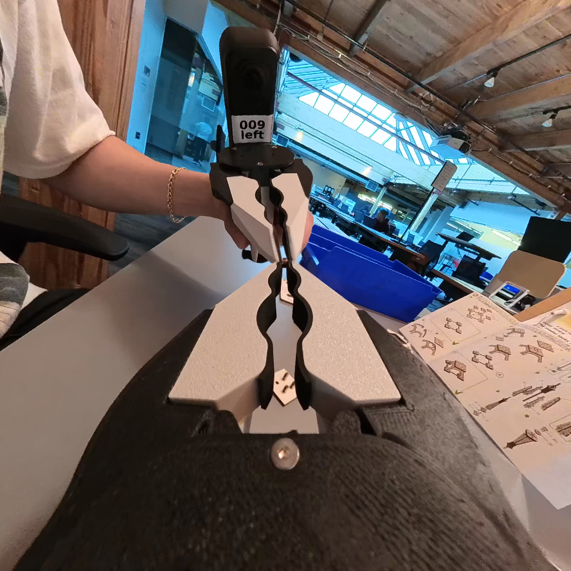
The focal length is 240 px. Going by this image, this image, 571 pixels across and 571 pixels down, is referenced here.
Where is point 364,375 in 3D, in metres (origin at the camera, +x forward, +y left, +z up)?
(0.070, -0.023, -0.026)

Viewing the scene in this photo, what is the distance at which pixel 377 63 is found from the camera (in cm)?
408.7

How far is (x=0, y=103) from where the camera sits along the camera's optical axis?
20.6 centimetres

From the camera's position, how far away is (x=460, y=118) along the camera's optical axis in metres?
4.346

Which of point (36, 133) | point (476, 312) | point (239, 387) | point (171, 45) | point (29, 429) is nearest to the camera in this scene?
point (239, 387)

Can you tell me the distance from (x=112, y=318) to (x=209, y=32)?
579.2 cm

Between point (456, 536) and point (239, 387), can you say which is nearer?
point (456, 536)

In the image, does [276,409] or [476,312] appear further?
[476,312]

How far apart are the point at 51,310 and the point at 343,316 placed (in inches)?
13.30

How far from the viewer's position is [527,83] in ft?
11.028

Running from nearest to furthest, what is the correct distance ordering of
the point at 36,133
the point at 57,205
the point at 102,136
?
the point at 36,133
the point at 102,136
the point at 57,205

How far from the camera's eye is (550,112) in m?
3.722

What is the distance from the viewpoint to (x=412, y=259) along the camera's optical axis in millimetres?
3594

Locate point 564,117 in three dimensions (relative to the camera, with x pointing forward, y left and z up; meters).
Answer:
(3.747, -4.310, 2.589)

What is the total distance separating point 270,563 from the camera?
0.037 metres

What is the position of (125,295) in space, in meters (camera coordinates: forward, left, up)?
(0.258, 0.170, -0.011)

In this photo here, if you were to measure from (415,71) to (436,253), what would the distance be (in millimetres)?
3046

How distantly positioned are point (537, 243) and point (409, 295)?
1.710m

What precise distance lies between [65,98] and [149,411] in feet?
1.290

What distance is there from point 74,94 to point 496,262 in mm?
6511

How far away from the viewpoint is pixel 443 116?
4375mm

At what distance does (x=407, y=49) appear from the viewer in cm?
369.3

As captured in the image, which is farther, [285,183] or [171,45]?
[171,45]
